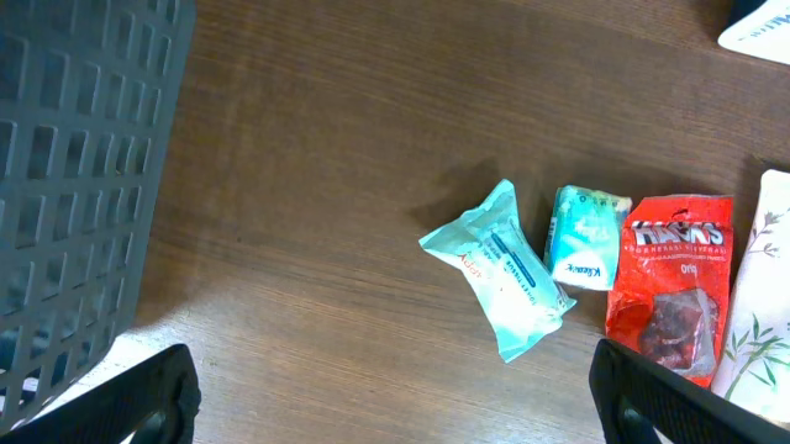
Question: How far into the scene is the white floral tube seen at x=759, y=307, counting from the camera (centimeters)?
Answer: about 31.7 centimeters

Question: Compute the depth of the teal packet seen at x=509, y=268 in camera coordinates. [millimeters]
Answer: about 296 millimeters

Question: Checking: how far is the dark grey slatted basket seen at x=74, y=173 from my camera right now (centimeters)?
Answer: about 22.6 centimeters

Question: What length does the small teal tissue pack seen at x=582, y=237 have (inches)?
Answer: about 3.0 inches

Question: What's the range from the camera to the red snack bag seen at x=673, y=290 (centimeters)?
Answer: about 29.9 centimeters

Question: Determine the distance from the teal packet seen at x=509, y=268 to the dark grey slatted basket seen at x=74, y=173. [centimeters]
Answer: about 28.3 centimeters

